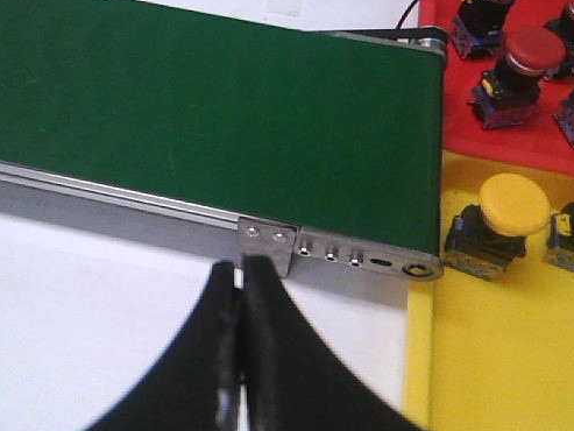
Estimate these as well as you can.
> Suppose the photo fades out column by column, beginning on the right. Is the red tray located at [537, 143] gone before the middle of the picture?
Yes.
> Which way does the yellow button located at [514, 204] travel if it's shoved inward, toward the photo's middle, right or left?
Left.
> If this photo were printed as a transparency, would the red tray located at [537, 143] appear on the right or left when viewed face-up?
Right.
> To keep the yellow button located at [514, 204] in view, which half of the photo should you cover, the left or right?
Left.
